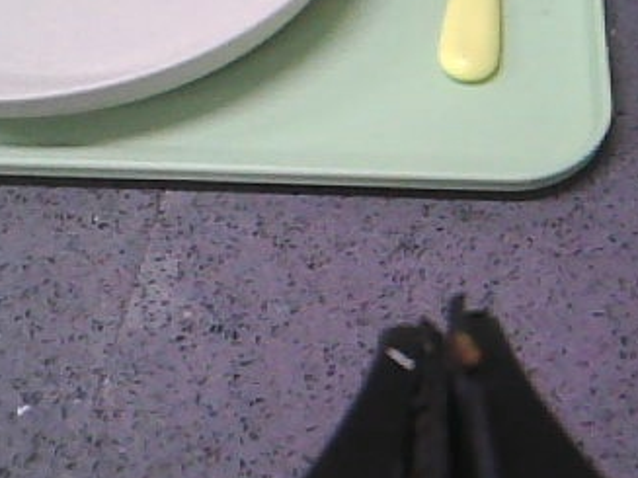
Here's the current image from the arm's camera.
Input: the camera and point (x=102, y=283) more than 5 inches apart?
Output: yes
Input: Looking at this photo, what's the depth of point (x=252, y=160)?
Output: 12.8 inches
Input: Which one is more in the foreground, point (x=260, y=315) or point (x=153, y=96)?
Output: point (x=260, y=315)
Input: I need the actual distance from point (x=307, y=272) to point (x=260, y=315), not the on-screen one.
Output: 0.8 inches
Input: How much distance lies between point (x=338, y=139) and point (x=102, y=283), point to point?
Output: 3.5 inches
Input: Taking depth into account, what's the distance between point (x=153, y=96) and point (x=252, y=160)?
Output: 2.0 inches
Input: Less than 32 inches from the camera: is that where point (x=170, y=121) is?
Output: yes
